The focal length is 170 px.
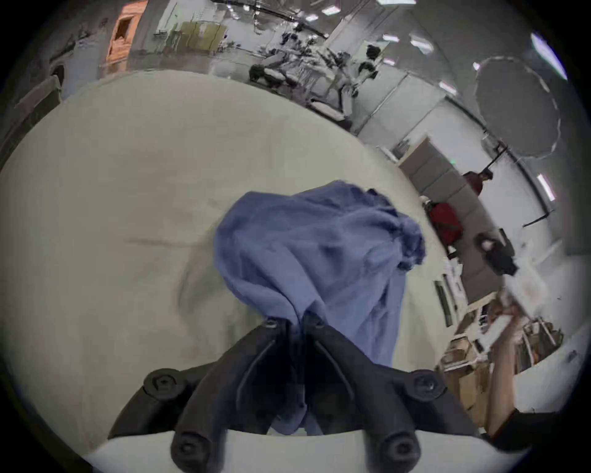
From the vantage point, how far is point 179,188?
0.184 meters

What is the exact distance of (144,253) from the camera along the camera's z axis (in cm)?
12.9

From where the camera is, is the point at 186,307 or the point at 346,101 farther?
the point at 346,101

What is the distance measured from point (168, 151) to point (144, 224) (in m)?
0.140

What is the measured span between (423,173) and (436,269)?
0.840 meters

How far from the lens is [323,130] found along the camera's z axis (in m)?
0.629

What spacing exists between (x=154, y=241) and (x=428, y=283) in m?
0.616

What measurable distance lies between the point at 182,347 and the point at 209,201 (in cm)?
16.4

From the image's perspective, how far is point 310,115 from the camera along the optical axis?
2.309ft

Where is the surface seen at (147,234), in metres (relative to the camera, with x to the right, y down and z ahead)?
(-0.153, -0.002, 0.139)

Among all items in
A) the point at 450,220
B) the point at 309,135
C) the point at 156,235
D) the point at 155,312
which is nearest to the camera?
the point at 155,312

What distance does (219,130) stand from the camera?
29.0 centimetres

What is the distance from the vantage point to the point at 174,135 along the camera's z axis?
225mm

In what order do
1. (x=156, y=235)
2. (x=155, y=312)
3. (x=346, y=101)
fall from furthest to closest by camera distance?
1. (x=346, y=101)
2. (x=156, y=235)
3. (x=155, y=312)

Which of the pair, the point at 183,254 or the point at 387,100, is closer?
the point at 183,254

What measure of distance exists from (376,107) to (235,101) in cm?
336.3

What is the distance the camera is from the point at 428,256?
1.682ft

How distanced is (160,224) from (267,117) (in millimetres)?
444

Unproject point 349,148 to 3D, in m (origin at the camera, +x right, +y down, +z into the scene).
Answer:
(0.230, -0.378, 0.661)

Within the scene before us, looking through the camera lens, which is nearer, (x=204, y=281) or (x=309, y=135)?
(x=204, y=281)

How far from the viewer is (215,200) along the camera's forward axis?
204 millimetres

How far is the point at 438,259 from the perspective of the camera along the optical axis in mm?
579

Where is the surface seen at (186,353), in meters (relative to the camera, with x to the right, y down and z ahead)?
(-0.090, 0.096, 0.105)
